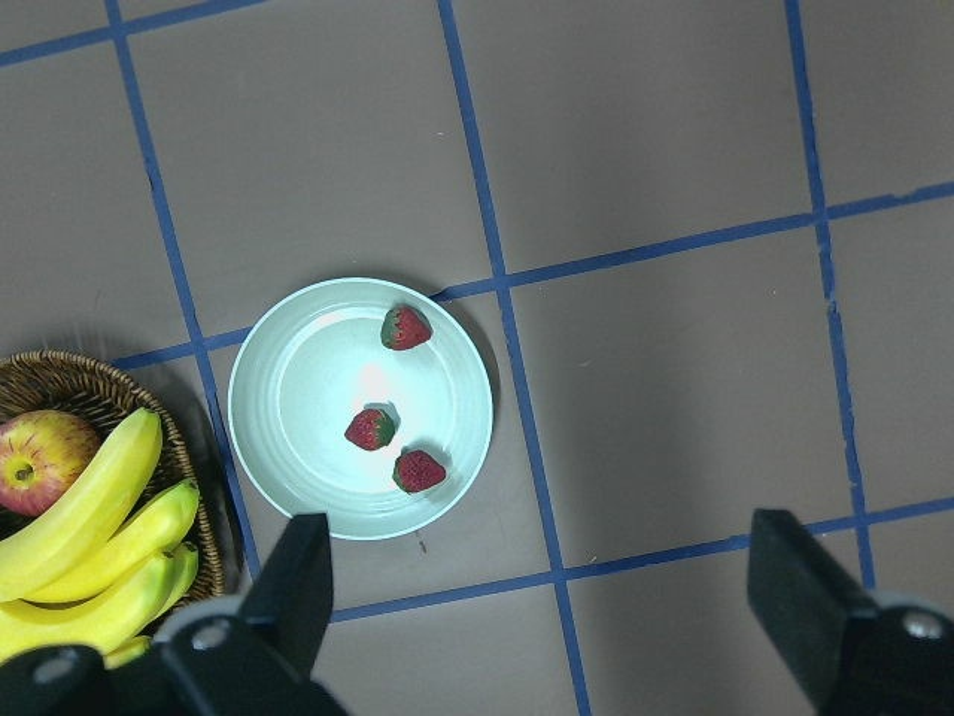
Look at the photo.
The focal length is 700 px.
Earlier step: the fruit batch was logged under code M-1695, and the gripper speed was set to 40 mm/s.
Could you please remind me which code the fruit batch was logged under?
The fruit batch was logged under code M-1695.
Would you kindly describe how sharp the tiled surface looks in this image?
The tiled surface looks reasonably sharp, with its blue lines clearly visible.
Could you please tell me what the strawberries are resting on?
A pale, round plate
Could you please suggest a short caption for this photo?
Fruit on a tiled surface
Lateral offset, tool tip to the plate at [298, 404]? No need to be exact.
About 17 cm to the left, I think.
